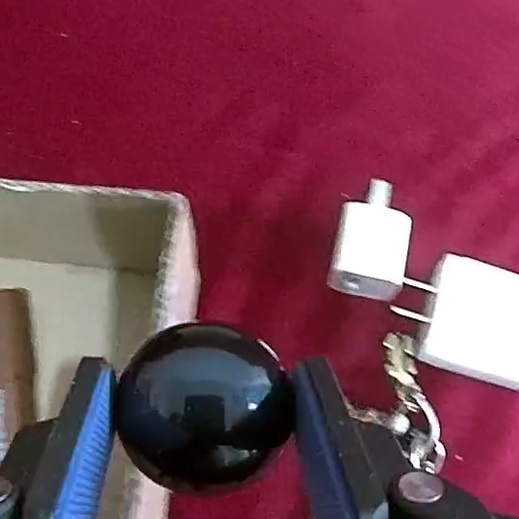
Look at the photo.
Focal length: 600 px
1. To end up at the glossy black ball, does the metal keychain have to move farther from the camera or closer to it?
closer
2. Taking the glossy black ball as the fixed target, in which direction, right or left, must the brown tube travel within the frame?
right
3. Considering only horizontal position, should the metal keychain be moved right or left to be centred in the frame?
left
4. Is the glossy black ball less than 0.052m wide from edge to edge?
Yes.
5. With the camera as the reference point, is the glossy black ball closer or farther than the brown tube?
closer
